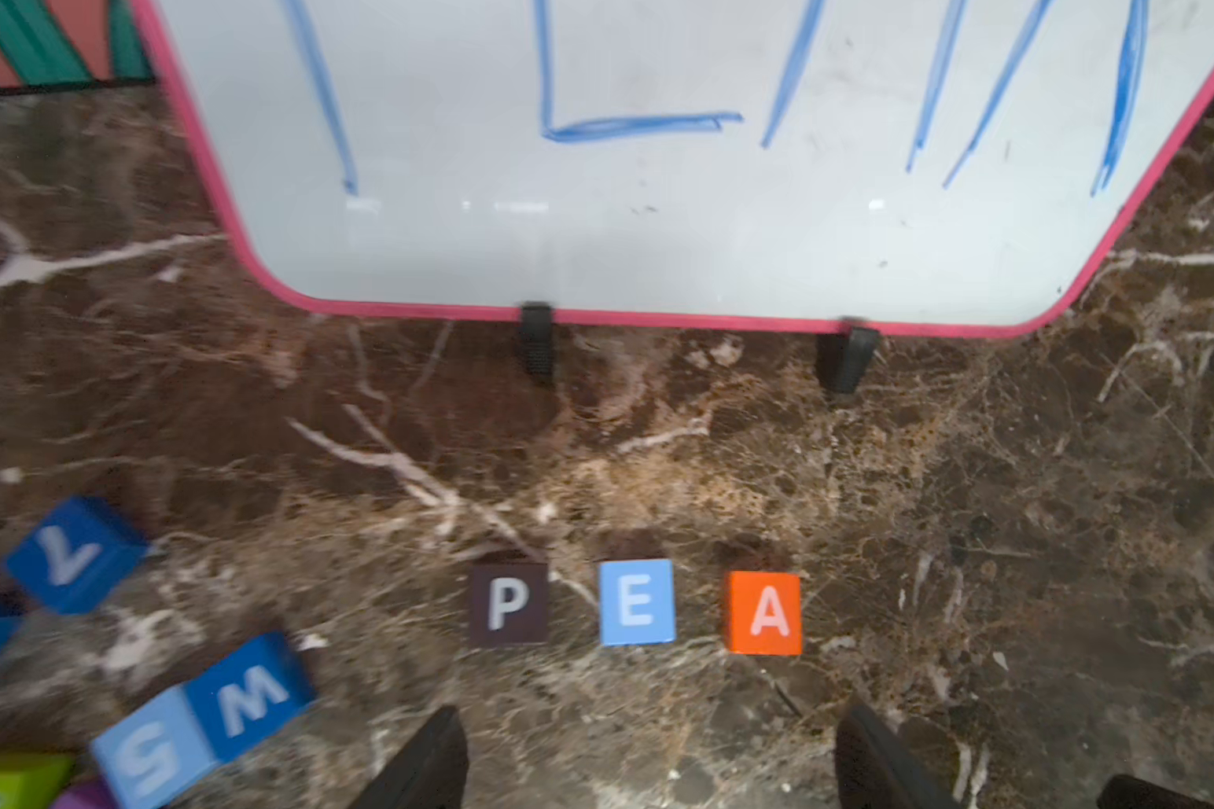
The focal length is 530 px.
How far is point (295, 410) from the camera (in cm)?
22.8
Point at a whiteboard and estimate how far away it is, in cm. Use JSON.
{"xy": [611, 146], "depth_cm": 18.4}
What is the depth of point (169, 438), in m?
0.220
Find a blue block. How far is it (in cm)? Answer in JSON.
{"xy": [71, 562], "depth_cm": 19.3}
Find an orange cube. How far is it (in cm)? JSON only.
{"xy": [763, 631], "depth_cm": 21.3}
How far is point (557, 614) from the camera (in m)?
0.221
